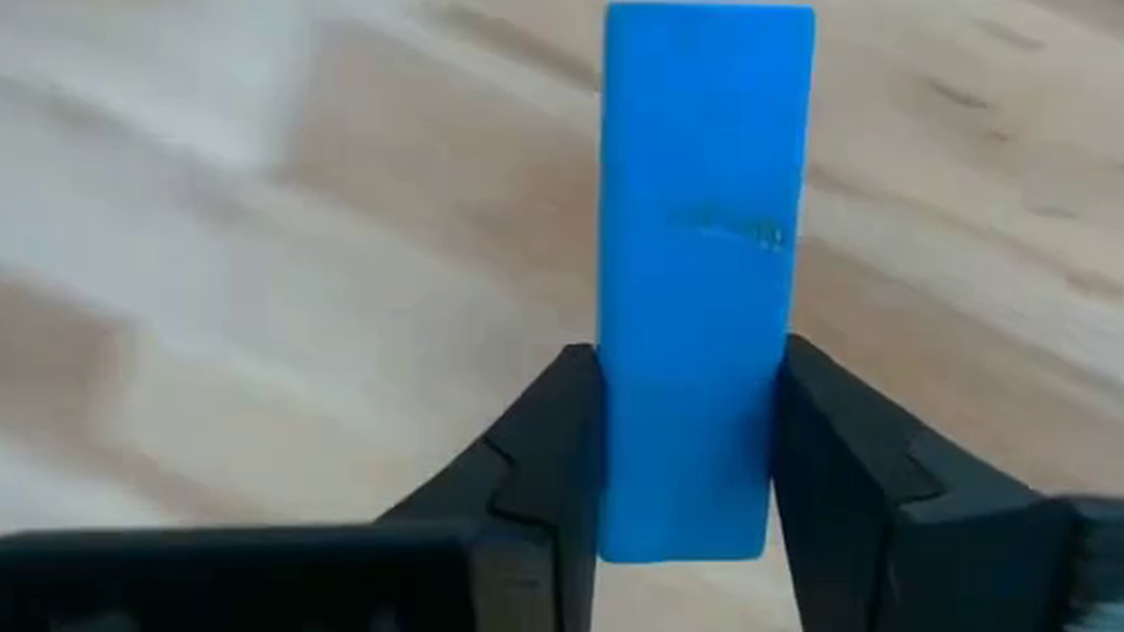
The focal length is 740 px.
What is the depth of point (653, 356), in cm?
9.2
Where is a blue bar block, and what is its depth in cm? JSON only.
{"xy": [708, 62], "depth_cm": 8.5}
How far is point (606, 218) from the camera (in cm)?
9.0
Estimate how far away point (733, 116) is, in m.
0.086
